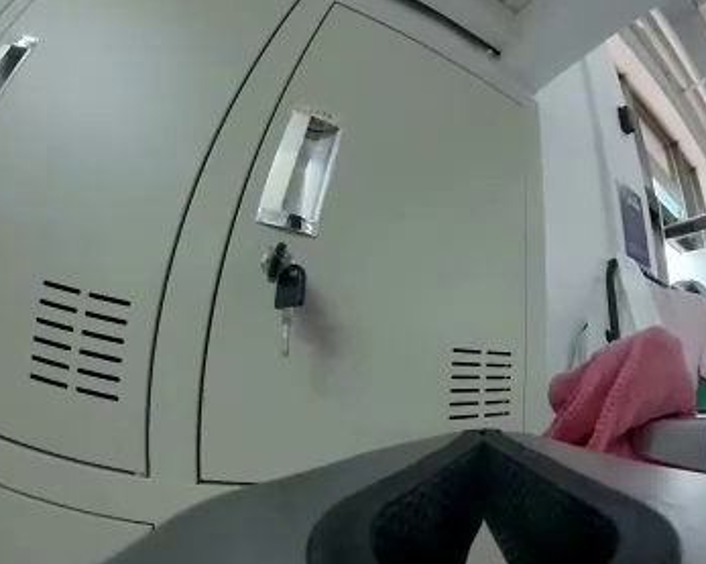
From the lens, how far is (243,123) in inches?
8.99

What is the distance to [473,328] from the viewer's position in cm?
24.9

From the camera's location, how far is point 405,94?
0.907 ft

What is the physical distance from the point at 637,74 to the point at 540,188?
3.94 m

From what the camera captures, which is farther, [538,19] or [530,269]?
[538,19]

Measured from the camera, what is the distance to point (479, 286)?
0.852 feet

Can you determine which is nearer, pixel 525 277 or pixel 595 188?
pixel 525 277

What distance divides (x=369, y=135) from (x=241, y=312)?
0.17 meters

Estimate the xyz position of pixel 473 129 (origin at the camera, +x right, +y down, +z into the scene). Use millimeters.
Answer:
(119, -168, 293)

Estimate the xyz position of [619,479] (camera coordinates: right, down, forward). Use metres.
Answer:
(0.063, 0.053, 0.049)

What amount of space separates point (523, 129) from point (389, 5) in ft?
3.32

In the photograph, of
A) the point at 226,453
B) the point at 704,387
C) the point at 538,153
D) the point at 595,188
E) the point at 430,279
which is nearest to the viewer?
the point at 226,453

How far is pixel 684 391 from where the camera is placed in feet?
0.30

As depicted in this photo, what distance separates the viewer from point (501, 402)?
242 millimetres

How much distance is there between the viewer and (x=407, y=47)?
0.946ft

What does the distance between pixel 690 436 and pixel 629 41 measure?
4000mm

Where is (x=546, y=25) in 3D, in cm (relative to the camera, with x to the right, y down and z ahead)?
(60.9, -97.2, 77.2)

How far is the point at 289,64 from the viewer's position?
247 millimetres

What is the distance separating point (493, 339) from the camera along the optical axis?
25.3 cm

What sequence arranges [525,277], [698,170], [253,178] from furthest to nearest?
[698,170]
[525,277]
[253,178]

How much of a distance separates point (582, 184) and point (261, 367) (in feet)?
4.63

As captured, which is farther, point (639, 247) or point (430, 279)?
point (639, 247)

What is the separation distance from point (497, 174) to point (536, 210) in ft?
0.21
